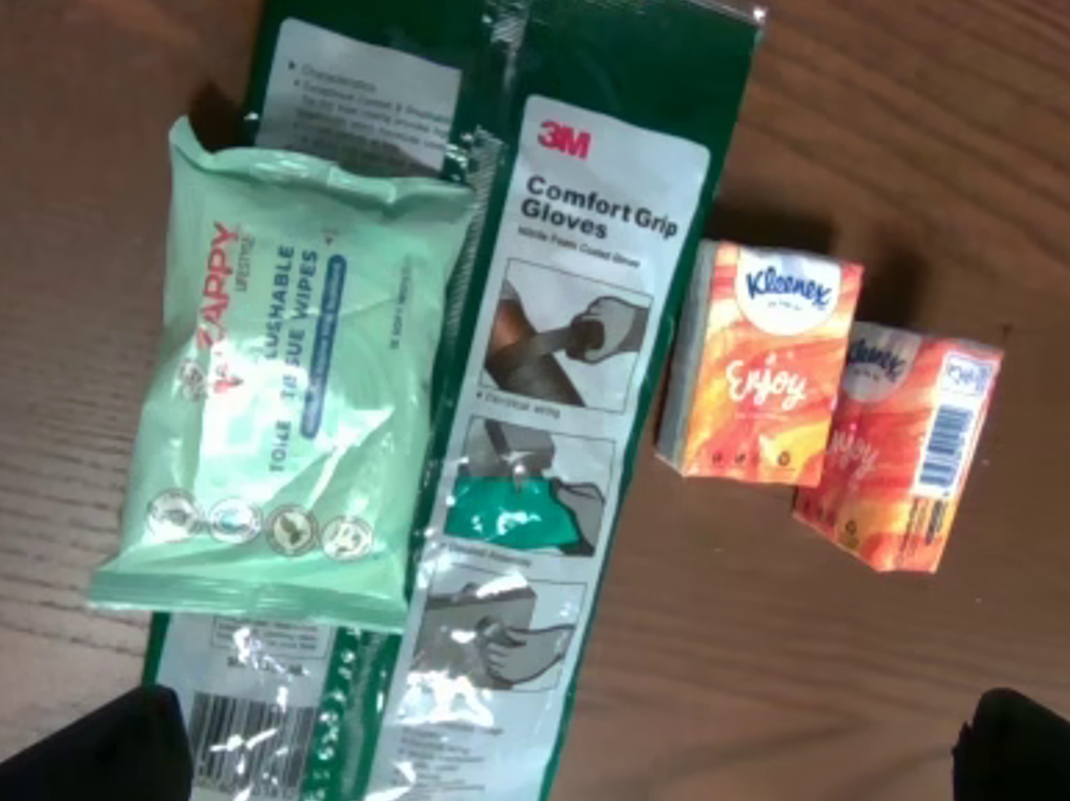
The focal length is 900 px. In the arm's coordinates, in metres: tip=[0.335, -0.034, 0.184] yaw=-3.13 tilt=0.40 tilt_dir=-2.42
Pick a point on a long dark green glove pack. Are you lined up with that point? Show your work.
Long dark green glove pack: at (489, 59)
Spot straight below the gripper: (387, 434)
Gap right in the image ≈ 0.032 m
Gap up in the image ≈ 0.101 m
Image right, in the arm's axes = (cos(yaw), sin(yaw)) = (cos(-3.13), sin(-3.13)) = (-1.000, -0.012)
Image up, in the arm's axes = (-sin(yaw), cos(yaw)) = (0.012, -1.000)
Move = gap right × image right + gap up × image up = 0.032 × (-1.000, -0.012) + 0.101 × (0.012, -1.000) = (-0.031, -0.101) m
New position = tip + move = (0.335, -0.034) + (-0.031, -0.101) = (0.304, -0.135) m
Length of the move = √((-0.031)² + (-0.101)²) = 0.106 m
Lined up (within 0.02 m)? 0.106 ≥ 0.02, so no
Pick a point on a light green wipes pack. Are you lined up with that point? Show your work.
Light green wipes pack: at (311, 250)
Spot straight below the gripper: (387, 434)
Gap right in the image ≈ -0.017 m
Gap up in the image ≈ 0.048 m
Image right, in the arm's axes = (cos(yaw), sin(yaw)) = (cos(-3.13), sin(-3.13)) = (-1.000, -0.012)
Image up, in the arm's axes = (-sin(yaw), cos(yaw)) = (0.012, -1.000)
Move = gap right × image right + gap up × image up = -0.017 × (-1.000, -0.012) + 0.048 × (0.012, -1.000) = (0.018, -0.048) m
New position = tip + move = (0.335, -0.034) + (0.018, -0.048) = (0.353, -0.082) m
Length of the move = √(0.018² + (-0.048)²) = 0.051 m
Lined up (within 0.02 m)? 0.051 ≥ 0.02, so no
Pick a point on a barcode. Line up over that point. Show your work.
Barcode: at (248, 735)
Spot straight below the gripper: (387, 434)
Gap right in the image ≈ -0.043 m
Gap up in the image ≈ -0.097 m
Image right, in the arm's axes = (cos(yaw), sin(yaw)) = (cos(-3.13), sin(-3.13)) = (-1.000, -0.012)
Image up, in the arm's axes = (-sin(yaw), cos(yaw)) = (0.012, -1.000)
Move = gap right × image right + gap up × image up = -0.043 × (-1.000, -0.012) + (-0.097) × (0.012, -1.000) = (0.042, 0.098) m
New position = tip + move = (0.335, -0.034) + (0.042, 0.098) = (0.377, 0.064) m
Length of the move = √(0.042² + 0.098²) = 0.107 m
Lined up before moving (within 0.02 m)? 0.107 ≥ 0.02, so no
